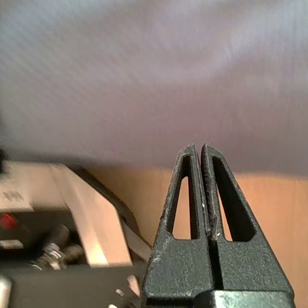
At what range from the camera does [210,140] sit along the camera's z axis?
232 mm

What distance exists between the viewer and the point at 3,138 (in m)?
0.25

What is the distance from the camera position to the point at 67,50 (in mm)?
206

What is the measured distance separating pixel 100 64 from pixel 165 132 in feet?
0.24

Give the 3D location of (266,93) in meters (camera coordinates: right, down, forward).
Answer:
(0.089, -0.048, 0.211)

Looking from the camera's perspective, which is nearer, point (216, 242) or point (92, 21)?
point (216, 242)

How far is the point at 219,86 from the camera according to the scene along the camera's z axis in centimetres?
21.1

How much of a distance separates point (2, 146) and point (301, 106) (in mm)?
263

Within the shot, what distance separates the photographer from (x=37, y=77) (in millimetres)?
220

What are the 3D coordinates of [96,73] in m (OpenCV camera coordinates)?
(-0.043, -0.061, 0.212)

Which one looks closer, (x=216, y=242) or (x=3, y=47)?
(x=216, y=242)

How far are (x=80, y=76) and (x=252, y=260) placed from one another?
0.19 m

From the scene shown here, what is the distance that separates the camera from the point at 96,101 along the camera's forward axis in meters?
0.23

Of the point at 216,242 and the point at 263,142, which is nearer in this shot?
the point at 216,242

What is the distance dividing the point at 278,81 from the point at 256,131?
0.04 meters

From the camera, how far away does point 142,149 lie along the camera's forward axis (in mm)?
243

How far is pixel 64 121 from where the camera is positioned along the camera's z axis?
238mm
